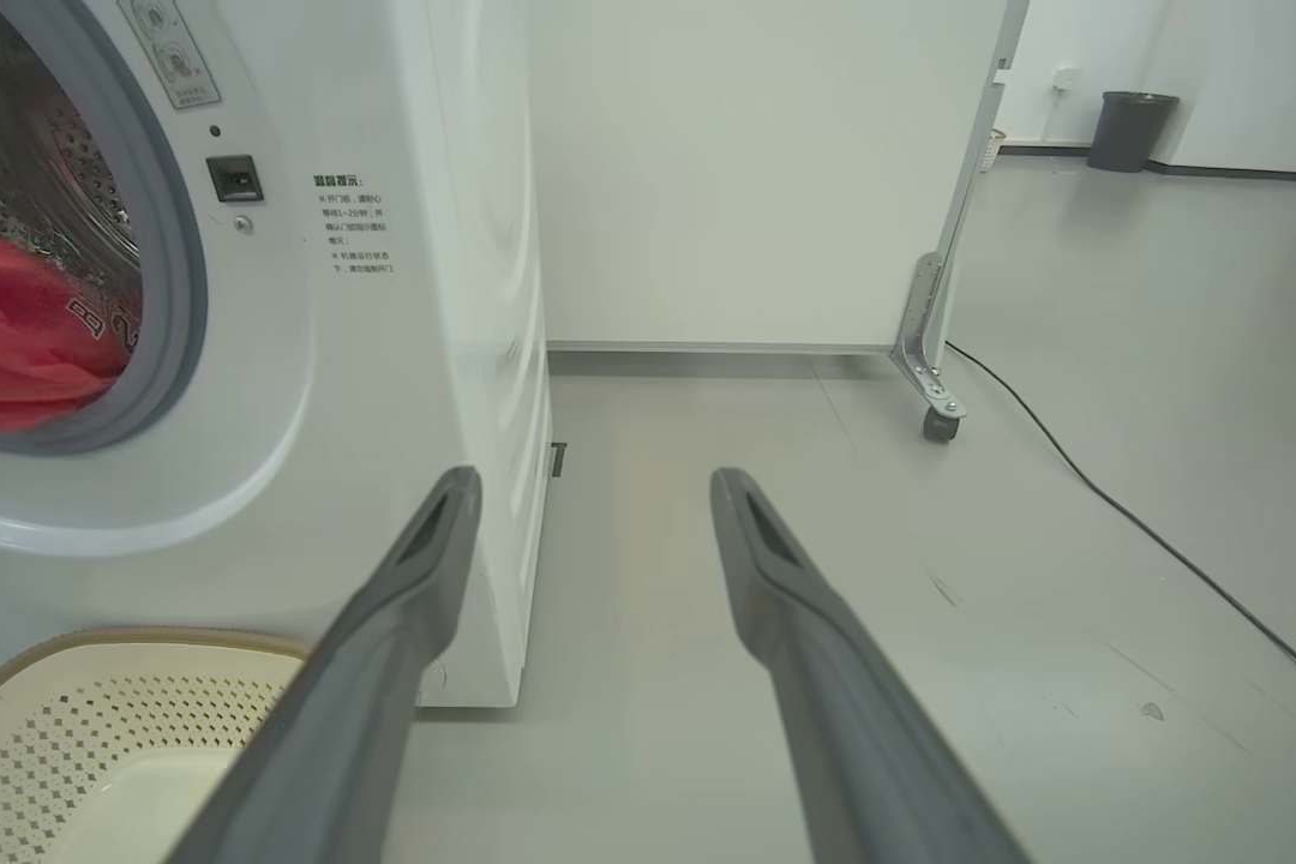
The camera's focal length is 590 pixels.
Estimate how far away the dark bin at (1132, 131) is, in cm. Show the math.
True span ~ 27.6 cm
Opposite edges: (1097, 122), (1158, 138)
Span in the image = sqrt((1158 - 1097)**2 + (138 - 122)**2) = 63 px
Distance = focal length * true span / span in the image = 590 * 27.6 / 63 = 258.5 cm
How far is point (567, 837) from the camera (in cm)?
45.8
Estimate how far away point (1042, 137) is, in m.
2.812
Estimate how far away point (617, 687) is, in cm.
56.5
